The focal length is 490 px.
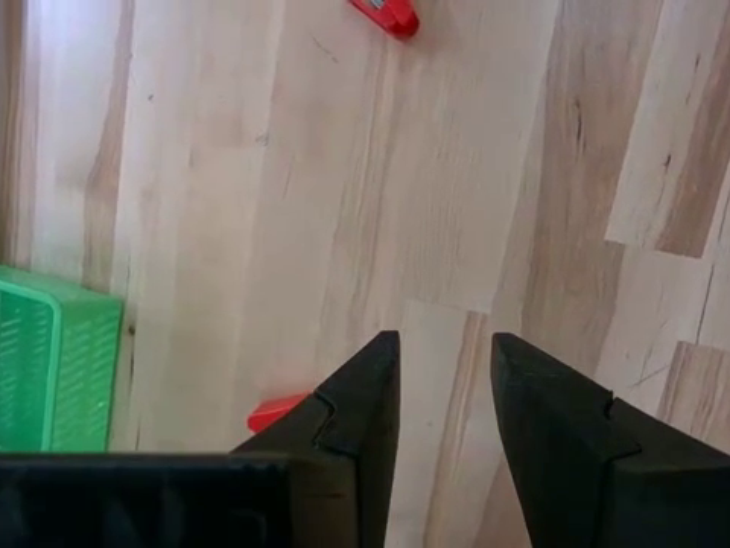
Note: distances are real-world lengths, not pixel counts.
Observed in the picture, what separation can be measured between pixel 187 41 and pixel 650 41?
234 millimetres

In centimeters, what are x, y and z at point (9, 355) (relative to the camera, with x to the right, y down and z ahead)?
(-22.8, 5.3, 33.2)

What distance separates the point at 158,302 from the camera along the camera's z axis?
0.300 metres

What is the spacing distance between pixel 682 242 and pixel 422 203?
0.411 feet

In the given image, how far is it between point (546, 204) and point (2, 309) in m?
0.338

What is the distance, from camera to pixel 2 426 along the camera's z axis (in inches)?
13.34

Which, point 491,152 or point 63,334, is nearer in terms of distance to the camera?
point 491,152

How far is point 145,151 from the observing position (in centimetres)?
29.1

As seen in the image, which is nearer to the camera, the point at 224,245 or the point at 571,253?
the point at 571,253

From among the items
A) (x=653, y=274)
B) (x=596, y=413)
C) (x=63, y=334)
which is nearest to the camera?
(x=596, y=413)

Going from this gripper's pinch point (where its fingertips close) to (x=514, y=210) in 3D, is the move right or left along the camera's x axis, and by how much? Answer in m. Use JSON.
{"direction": "right", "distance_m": 0.056}

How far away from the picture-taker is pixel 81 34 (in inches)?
11.51

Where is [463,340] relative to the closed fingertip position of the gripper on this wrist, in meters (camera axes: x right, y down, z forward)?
(0.033, 0.014, 0.145)

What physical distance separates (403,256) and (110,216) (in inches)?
7.03

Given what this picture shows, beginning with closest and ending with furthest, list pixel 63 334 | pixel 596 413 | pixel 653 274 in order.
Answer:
pixel 596 413 < pixel 653 274 < pixel 63 334

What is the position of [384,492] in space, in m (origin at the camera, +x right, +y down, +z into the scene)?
(0.003, 0.037, 0.082)

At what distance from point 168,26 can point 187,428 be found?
0.758ft

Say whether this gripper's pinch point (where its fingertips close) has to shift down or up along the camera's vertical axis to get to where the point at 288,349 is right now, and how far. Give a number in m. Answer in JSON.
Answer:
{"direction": "down", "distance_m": 0.022}

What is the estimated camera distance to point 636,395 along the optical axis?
232 millimetres

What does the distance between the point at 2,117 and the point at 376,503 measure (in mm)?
351

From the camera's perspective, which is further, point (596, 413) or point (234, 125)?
point (234, 125)

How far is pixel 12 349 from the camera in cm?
33.1

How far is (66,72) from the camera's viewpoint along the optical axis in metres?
0.298

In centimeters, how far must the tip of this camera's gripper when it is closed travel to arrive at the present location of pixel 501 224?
14.8

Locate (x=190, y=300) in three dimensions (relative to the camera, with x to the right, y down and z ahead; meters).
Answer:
(-0.101, 0.016, 0.294)

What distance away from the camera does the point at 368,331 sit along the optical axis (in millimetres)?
267

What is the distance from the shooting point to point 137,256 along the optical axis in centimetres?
30.0
